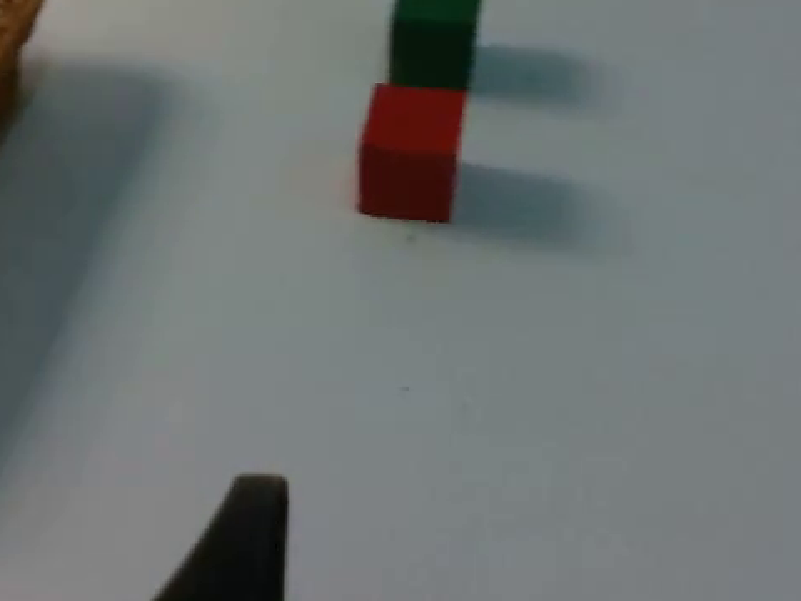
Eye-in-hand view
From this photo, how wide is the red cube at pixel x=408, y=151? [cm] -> 4.7 centimetres
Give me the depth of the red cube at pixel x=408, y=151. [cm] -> 50.0 centimetres
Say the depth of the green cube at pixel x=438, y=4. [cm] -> 57.9 centimetres
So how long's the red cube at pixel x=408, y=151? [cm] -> 6.7 centimetres
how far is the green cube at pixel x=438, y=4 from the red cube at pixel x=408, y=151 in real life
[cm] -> 12.5 centimetres
